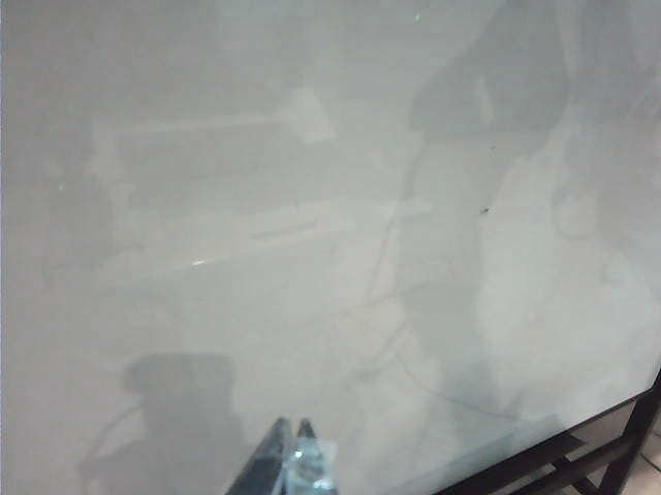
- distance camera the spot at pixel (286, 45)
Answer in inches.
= 12.9
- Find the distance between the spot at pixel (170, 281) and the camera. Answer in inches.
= 14.2
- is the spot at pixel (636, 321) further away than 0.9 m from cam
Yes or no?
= no
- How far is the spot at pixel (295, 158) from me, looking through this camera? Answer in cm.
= 36.5
